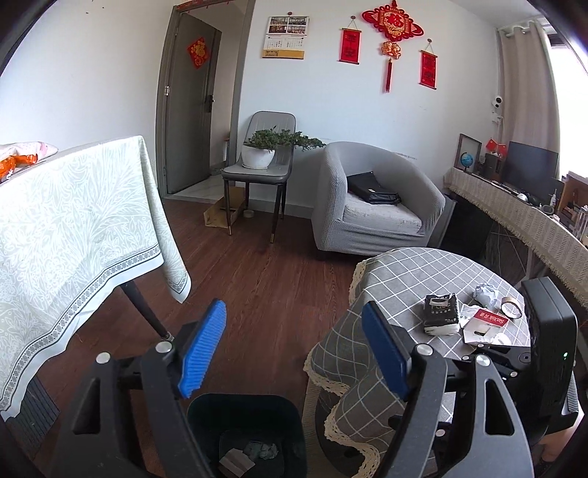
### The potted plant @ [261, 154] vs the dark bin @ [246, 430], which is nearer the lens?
dark bin

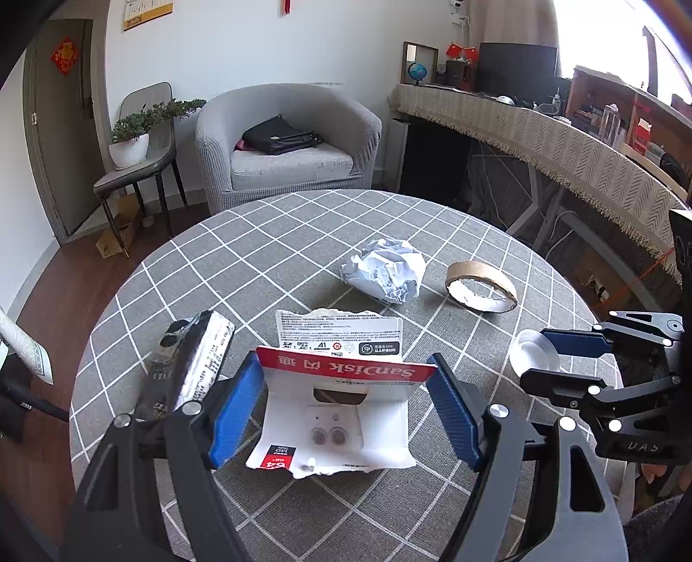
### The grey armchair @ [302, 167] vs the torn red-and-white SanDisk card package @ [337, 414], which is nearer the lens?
torn red-and-white SanDisk card package

